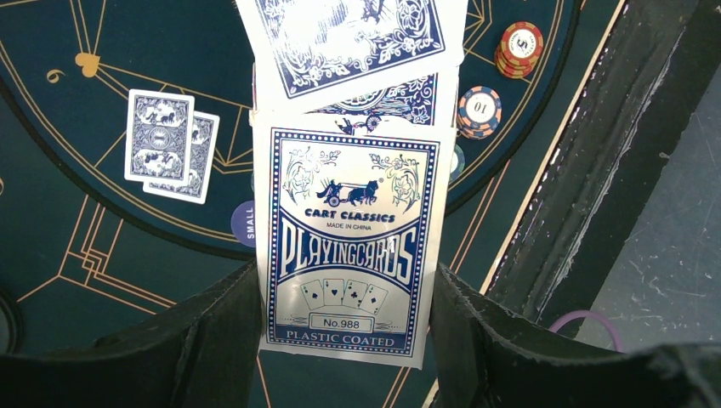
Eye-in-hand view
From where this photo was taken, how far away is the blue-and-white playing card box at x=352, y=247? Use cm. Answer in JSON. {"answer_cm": 12.4}
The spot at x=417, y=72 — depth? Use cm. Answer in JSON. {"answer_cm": 11.4}
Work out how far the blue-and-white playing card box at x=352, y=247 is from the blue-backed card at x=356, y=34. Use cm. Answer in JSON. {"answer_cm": 6.8}
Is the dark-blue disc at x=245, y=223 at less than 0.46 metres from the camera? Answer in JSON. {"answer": true}
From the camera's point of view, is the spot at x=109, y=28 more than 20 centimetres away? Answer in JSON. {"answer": true}
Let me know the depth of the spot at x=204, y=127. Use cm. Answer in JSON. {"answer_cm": 35.4}
